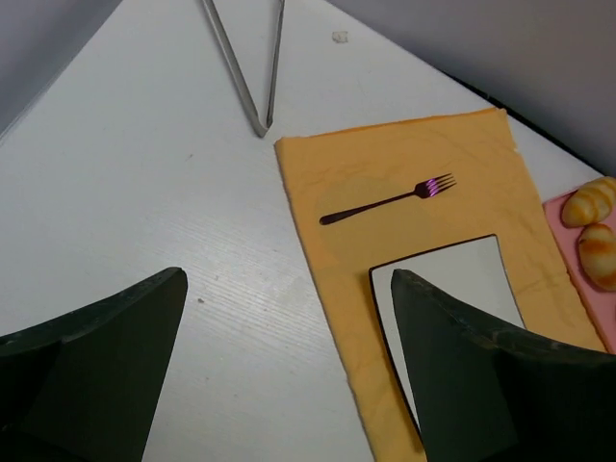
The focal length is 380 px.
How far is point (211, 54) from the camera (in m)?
0.489
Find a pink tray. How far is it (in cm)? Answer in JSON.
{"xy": [600, 302], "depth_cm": 58.4}
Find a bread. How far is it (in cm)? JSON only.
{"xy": [589, 206], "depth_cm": 59.1}
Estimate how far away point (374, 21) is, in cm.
59.5
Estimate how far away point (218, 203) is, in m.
0.437
